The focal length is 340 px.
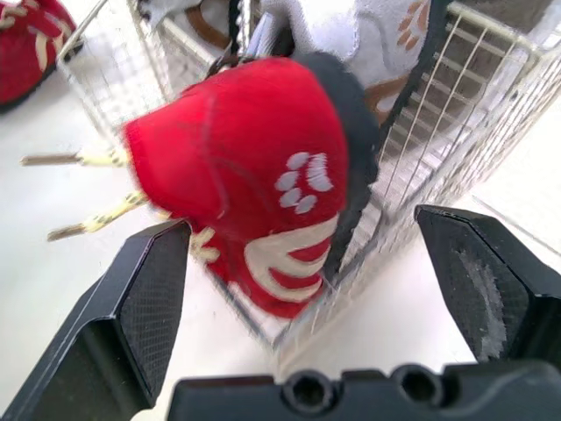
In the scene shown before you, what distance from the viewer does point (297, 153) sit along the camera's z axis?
96mm

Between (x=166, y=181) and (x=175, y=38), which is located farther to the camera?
(x=175, y=38)

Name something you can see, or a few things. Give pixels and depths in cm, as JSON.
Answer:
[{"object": "red shoe", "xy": [255, 175], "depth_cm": 9.5}]

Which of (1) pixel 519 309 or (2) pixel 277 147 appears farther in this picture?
(2) pixel 277 147

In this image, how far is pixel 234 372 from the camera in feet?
0.780

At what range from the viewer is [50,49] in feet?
1.250

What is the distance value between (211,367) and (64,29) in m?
0.410

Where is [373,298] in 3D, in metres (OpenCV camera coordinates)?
(0.071, 0.068, 0.266)

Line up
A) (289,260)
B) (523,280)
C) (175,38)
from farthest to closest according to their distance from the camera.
(175,38) > (289,260) > (523,280)

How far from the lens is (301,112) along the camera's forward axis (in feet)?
0.309

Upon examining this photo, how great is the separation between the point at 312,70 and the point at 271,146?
0.105 feet

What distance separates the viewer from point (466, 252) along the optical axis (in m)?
0.078

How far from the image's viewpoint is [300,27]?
0.120 meters

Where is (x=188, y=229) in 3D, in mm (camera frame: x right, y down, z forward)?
(-29, 6, 106)

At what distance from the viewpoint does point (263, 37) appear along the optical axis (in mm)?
136

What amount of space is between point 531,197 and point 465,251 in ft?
1.001

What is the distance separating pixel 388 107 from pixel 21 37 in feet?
1.340

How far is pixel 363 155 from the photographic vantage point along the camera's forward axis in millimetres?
114
